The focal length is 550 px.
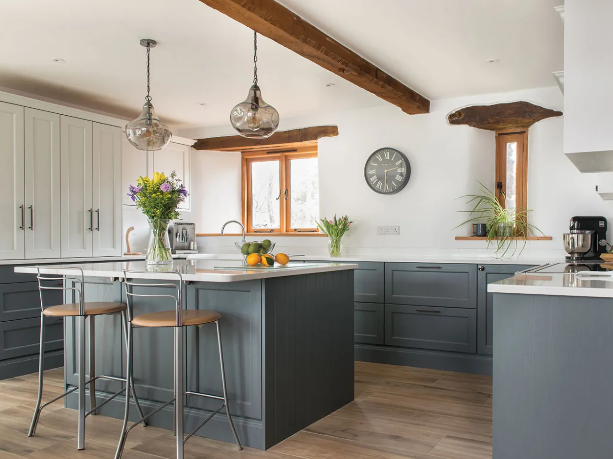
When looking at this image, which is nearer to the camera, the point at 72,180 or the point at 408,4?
the point at 408,4

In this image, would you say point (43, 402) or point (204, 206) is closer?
point (43, 402)

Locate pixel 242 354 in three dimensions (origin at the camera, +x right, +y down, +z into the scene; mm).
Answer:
(-335, 652, 2855)

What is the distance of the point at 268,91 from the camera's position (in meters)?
4.93

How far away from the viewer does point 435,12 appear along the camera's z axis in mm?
3116

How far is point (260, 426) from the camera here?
2.78 metres

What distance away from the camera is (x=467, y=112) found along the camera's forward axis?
16.2ft

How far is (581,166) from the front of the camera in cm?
289

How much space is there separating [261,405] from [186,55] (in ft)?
8.25

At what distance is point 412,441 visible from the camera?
2.87 meters

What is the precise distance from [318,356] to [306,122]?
3.27m

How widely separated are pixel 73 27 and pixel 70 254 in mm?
2126

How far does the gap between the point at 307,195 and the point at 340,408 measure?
3.10m

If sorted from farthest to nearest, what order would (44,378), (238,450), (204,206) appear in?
(204,206) → (44,378) → (238,450)

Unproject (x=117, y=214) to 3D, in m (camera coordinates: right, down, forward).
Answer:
(-1.82, -0.15, 5.30)

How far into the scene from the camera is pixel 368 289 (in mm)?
4857

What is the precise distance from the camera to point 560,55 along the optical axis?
3.83m

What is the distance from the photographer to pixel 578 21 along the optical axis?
2.39 metres

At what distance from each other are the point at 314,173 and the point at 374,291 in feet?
5.96

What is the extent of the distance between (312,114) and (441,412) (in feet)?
11.4

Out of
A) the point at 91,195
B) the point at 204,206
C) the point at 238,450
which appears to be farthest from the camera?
the point at 204,206

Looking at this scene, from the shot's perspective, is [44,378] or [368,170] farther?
[368,170]

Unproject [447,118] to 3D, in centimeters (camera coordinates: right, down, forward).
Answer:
(131, -103, 505)
